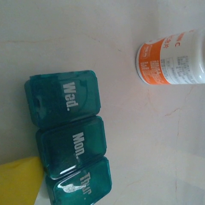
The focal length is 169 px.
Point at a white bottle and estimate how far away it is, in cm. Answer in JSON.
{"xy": [187, 56], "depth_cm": 12.4}
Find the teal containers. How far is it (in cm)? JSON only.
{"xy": [70, 141], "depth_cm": 9.6}
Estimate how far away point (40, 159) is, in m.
0.092
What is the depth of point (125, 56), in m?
0.154
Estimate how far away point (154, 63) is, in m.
0.145
